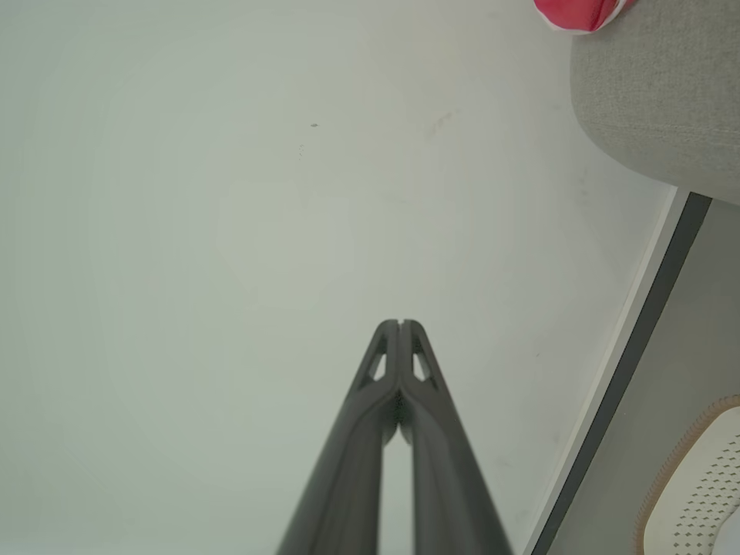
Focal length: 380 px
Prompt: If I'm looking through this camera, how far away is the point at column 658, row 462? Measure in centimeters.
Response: 55.9 centimeters

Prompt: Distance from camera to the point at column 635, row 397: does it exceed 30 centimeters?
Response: yep

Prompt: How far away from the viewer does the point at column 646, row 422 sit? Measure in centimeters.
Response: 60.1 centimeters

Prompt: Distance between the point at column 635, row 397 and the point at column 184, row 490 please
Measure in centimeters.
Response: 94.5 centimeters

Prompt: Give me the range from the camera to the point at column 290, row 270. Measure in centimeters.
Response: 59.9 centimeters

